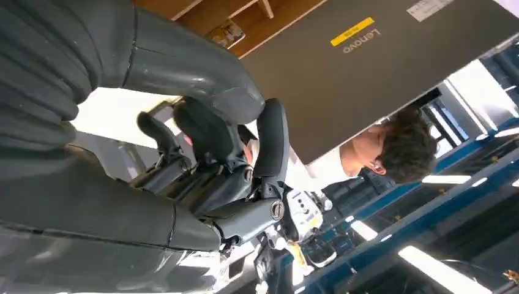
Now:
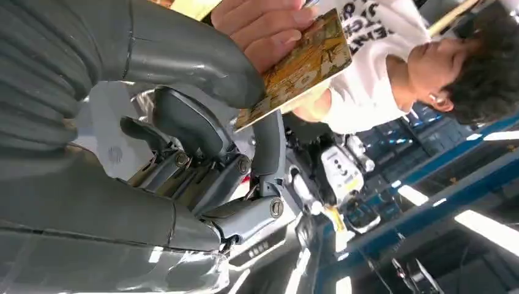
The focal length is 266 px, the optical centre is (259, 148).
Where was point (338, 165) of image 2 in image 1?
[301, 204]
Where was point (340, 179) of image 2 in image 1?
[302, 217]
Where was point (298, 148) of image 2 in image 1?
hidden
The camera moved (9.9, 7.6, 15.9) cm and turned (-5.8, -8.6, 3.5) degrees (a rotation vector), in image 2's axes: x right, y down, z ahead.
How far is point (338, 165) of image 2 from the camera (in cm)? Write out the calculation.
Same point in image 1: (301, 204)
Lens distortion: small
With the camera's turn undone = (301, 204) rotated by (5.8, 8.6, -3.5) degrees = (345, 174)
Disparity in y = 174 − 165 = 9 px, too small to triangulate
Estimated depth ≈ 180.7 cm
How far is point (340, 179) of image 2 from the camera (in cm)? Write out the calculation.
Same point in image 1: (302, 217)
Lens distortion: small
With the camera's turn undone = (302, 217) rotated by (5.8, 8.6, -3.5) degrees = (346, 187)
Disparity in y = 187 − 179 = 8 px, too small to triangulate
Estimated depth ≈ 177.7 cm
